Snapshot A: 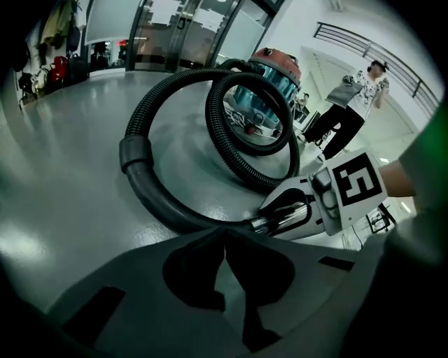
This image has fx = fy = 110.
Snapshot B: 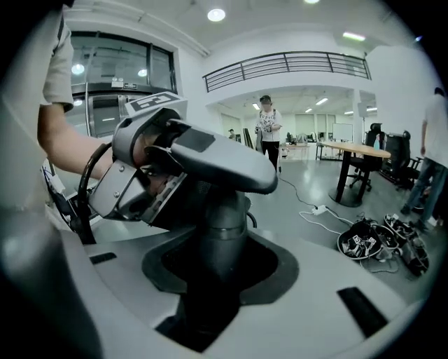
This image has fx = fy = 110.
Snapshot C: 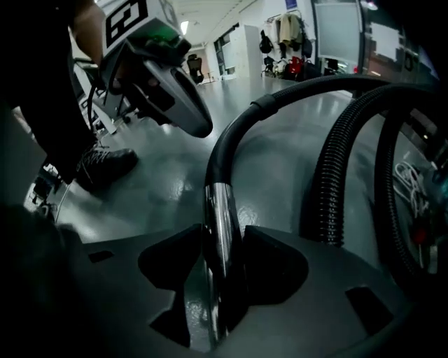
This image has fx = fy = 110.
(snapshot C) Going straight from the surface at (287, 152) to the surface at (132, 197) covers 36.1cm.
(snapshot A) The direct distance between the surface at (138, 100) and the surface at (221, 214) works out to 64.7cm.
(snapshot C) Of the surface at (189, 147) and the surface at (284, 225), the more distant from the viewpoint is the surface at (189, 147).
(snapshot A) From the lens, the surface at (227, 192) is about 24.6cm away.
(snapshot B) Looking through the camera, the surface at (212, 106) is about 418.1cm away.
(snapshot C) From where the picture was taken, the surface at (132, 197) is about 19.6cm away.
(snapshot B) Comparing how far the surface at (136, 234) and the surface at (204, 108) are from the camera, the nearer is the surface at (136, 234).
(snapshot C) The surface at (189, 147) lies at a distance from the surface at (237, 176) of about 15.7cm.
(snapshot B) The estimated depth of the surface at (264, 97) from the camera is 170.4cm.
